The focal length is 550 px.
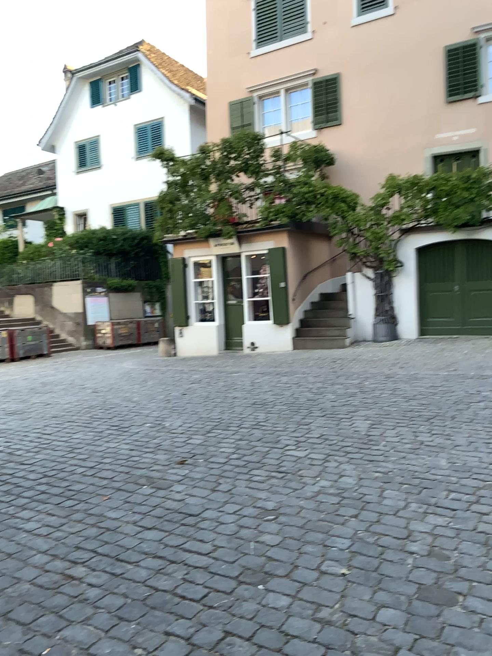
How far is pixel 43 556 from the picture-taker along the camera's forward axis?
9.57 ft

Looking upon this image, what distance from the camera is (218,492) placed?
3689 millimetres

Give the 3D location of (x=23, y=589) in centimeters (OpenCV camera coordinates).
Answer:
(-106, 128, 261)

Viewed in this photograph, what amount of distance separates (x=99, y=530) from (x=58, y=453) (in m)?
1.87

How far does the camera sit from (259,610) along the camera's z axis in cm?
233

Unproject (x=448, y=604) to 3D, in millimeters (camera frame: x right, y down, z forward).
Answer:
(854, 1191, 2289)

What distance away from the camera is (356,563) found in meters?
2.63

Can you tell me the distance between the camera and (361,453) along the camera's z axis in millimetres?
4277

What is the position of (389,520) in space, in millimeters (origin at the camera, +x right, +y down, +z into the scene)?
(816, 1126, 3082)

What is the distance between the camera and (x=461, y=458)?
3.99m

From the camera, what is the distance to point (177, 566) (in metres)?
2.72

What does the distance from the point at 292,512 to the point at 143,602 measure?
3.64 ft

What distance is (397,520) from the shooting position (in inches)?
121

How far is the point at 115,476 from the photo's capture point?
414 centimetres
